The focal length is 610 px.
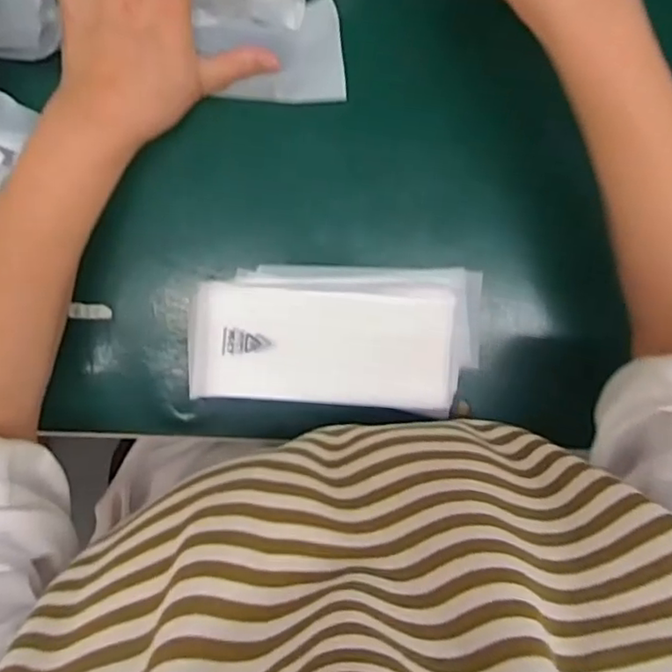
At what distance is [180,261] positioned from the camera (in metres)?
0.44

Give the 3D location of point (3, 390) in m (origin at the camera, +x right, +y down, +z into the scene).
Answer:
(-0.181, 0.030, 0.333)

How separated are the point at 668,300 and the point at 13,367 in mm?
367

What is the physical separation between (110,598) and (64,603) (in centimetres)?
2.2

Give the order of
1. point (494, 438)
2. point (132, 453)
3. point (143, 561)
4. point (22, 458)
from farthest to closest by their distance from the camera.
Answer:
point (132, 453) > point (494, 438) > point (22, 458) > point (143, 561)

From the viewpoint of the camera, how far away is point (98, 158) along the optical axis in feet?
1.20

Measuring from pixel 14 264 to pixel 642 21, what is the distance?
35.5cm

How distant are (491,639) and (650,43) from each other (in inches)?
11.89

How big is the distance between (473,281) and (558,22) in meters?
0.17

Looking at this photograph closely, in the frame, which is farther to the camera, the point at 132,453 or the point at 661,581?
the point at 132,453

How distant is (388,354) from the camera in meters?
0.42

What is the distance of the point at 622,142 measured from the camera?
1.082 feet

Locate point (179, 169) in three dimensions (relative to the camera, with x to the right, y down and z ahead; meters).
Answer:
(-0.109, -0.116, 0.425)

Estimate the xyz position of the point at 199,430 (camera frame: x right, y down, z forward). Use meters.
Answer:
(-0.097, 0.067, 0.434)

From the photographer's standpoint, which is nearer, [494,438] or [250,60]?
[494,438]

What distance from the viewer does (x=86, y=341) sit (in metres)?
0.42

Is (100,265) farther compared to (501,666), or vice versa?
(100,265)

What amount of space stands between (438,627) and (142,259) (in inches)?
12.21

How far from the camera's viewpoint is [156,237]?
429 millimetres

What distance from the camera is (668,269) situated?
334 mm

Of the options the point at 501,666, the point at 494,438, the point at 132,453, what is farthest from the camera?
the point at 132,453

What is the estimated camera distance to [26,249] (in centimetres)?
33.3

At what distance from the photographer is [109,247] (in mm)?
422
